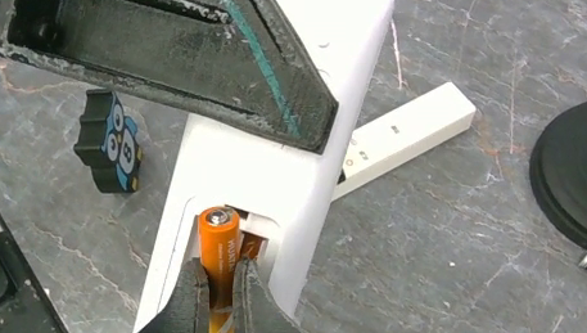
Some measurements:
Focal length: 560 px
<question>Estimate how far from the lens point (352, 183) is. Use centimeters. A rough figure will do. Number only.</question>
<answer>37</answer>
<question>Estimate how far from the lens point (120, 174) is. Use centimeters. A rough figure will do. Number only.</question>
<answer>36</answer>
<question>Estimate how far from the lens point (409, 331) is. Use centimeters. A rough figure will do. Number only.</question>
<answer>33</answer>
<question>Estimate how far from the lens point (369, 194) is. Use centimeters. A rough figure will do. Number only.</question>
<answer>38</answer>
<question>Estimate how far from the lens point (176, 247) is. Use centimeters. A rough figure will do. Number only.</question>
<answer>15</answer>
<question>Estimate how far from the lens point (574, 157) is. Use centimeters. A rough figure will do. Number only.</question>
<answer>37</answer>
